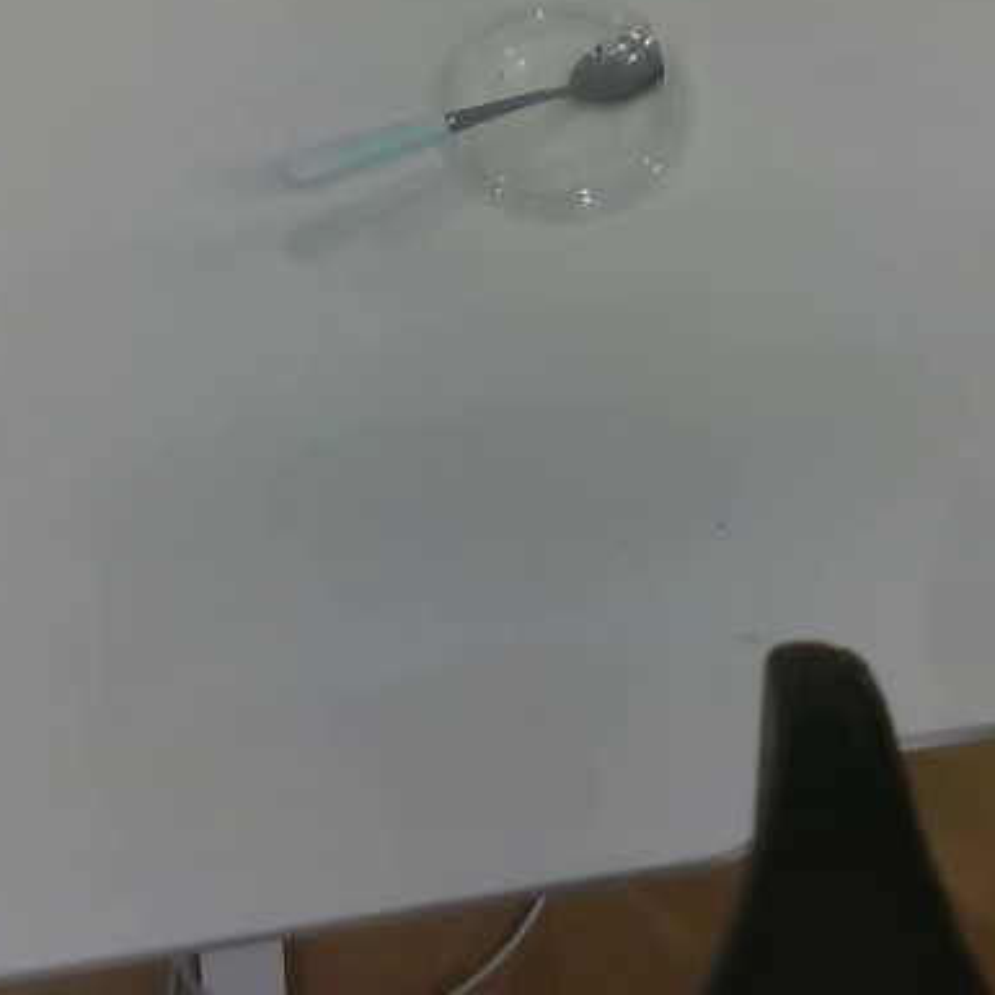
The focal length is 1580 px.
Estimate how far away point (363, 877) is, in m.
0.45
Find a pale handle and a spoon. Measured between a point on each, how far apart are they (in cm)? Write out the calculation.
Pale handle: at (342, 156), depth ~ 55.5 cm
Spoon: at (624, 65), depth ~ 56.7 cm
Gap across the image ~ 10.5 cm
Depth gap = 56.7 - 55.5 = 1.2 cm
Total distance = sqrt(gap across the image**2 + depth gap**2) = sqrt(10.5**2 + 1.2**2) = 10.6 cm
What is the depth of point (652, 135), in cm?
55.8
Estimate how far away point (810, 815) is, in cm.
10.2
